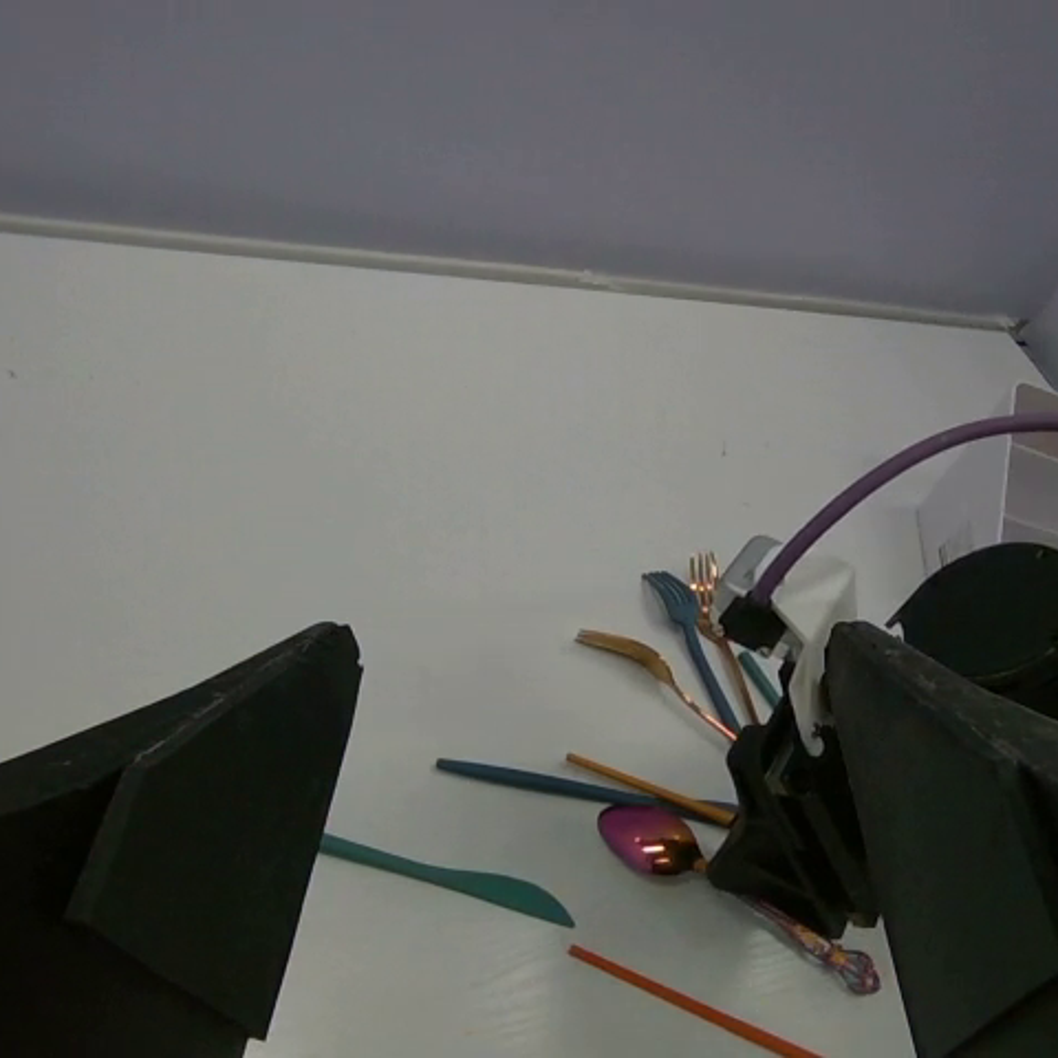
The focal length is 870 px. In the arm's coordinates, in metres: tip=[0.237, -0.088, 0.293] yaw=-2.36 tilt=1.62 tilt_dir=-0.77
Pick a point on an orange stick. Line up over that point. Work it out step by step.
Orange stick: at (627, 975)
Spot straight below the gripper: (397, 1027)
Offset right in the picture ~ 0.100 m
Offset up in the picture ~ 0.028 m
Picture right, in the arm's axes = (cos(yaw), sin(yaw)) = (cos(-2.36), sin(-2.36)) = (-0.710, -0.704)
Picture up, in the arm's axes = (-sin(yaw), cos(yaw)) = (0.704, -0.710)
Move = offset right * picture right + offset up * picture up = 0.100 * (-0.710, -0.704) + 0.028 * (0.704, -0.710) = (-0.051, -0.090) m
Target = tip + move = (0.237, -0.088) + (-0.051, -0.090) = (0.186, -0.178) m
Length of the move = sqrt((-0.051)**2 + (-0.090)**2) = 0.103 m
Lined up to begin with (within 0.02 m)? 0.103 >= 0.02, so no
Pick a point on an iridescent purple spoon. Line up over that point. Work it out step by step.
Iridescent purple spoon: at (651, 838)
Spot straight below the gripper: (397, 1027)
Offset right in the picture ~ 0.110 m
Offset up in the picture ~ 0.091 m
Picture right, in the arm's axes = (cos(yaw), sin(yaw)) = (cos(-2.36), sin(-2.36)) = (-0.710, -0.704)
Picture up, in the arm's axes = (-sin(yaw), cos(yaw)) = (0.704, -0.710)
Move = offset right * picture right + offset up * picture up = 0.110 * (-0.710, -0.704) + 0.091 * (0.704, -0.710) = (-0.014, -0.142) m
Target = tip + move = (0.237, -0.088) + (-0.014, -0.142) = (0.223, -0.230) m
Length of the move = sqrt((-0.014)**2 + (-0.142)**2) = 0.143 m
Lined up to begin with (within 0.02 m)? 0.143 >= 0.02, so no
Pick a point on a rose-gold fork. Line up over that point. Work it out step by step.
Rose-gold fork: at (699, 574)
Spot straight below the gripper: (397, 1027)
Offset right in the picture ~ 0.150 m
Offset up in the picture ~ 0.277 m
Picture right, in the arm's axes = (cos(yaw), sin(yaw)) = (cos(-2.36), sin(-2.36)) = (-0.710, -0.704)
Picture up, in the arm's axes = (-sin(yaw), cos(yaw)) = (0.704, -0.710)
Move = offset right * picture right + offset up * picture up = 0.150 * (-0.710, -0.704) + 0.277 * (0.704, -0.710) = (0.089, -0.302) m
Target = tip + move = (0.237, -0.088) + (0.089, -0.302) = (0.326, -0.390) m
Length of the move = sqrt(0.089**2 + (-0.302)**2) = 0.315 m
Lined up to begin with (within 0.02 m)? 0.315 >= 0.02, so no
